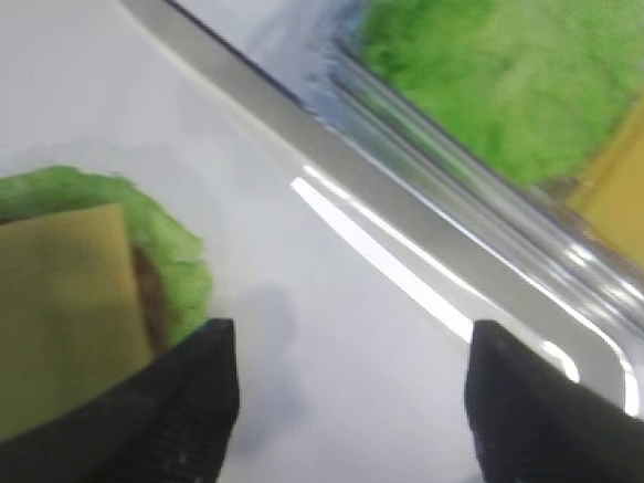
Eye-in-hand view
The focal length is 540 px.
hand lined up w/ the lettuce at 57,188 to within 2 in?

No

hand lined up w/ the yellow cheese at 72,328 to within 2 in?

No

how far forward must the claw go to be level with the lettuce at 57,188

About 3.4 in

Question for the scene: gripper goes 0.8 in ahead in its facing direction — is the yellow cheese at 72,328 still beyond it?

Yes

